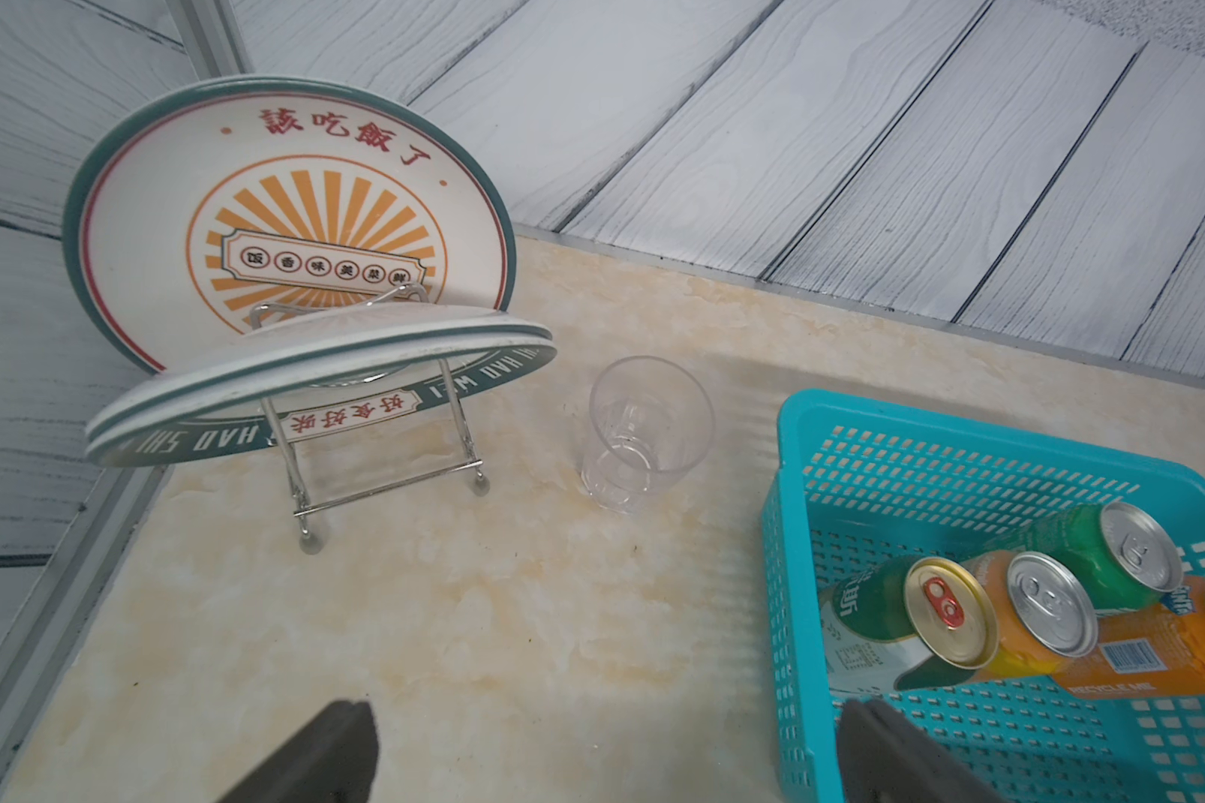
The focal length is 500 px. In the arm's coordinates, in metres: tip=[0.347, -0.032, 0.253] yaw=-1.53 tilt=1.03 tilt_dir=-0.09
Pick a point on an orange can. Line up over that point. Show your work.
Orange can: at (1162, 650)
Going straight down, the gripper lands at: (506, 741)
Offset right in the image ~ 0.387 m
Offset up in the image ~ 0.043 m
Image right, in the arm's axes = (cos(yaw), sin(yaw)) = (cos(-1.53), sin(-1.53)) = (0.041, -0.999)
Image up, in the arm's axes = (-sin(yaw), cos(yaw)) = (0.999, 0.041)
Move = offset right * image right + offset up * image up = 0.387 * (0.041, -0.999) + 0.043 * (0.999, 0.041) = (0.059, -0.385) m
New position = tip + move = (0.347, -0.032) + (0.059, -0.385) = (0.406, -0.417) m
Length of the move = sqrt(0.059**2 + (-0.385)**2) = 0.389 m
Already lined up (within 0.02 m)? 0.389 >= 0.02, so no
